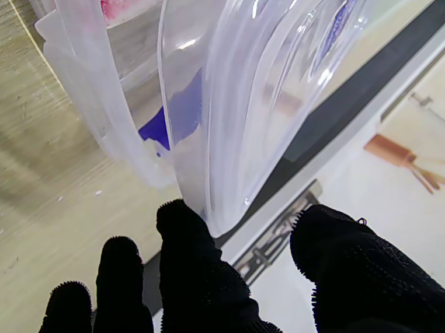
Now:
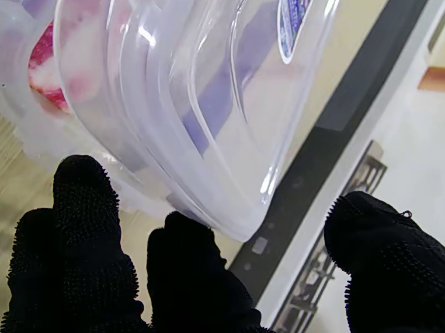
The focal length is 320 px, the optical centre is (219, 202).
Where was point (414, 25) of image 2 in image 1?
[376, 95]
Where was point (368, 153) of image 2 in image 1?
[309, 189]
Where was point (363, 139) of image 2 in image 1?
[308, 176]
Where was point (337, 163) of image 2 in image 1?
[281, 190]
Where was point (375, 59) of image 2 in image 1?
[338, 111]
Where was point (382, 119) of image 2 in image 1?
[329, 164]
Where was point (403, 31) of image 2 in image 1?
[365, 96]
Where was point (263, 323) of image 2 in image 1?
hidden
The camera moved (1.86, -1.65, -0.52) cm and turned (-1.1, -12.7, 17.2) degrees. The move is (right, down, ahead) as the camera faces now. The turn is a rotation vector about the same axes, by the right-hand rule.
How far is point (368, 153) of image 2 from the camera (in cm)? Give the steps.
Match in image 1: (309, 189)
Lens distortion: small
Corrected for the turn = (309, 189) rotated by (1.1, 12.7, -17.2) degrees = (381, 142)
Parallax in x = 381 - 368 = 13 px
Pixels from centre = 381 - 219 = 162 px
Depth = (focal length * move right - pixels from centre * move ahead) / parallax = (320 * 1.86 - 162 * (-0.52)) / 13 = (595.2 - (-84.24)) / 13 = 679.44 / 13 = 52.3 cm
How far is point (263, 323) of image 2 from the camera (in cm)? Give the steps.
Match in image 1: hidden, so can't triangulate
Depth ≈ 45.7 cm
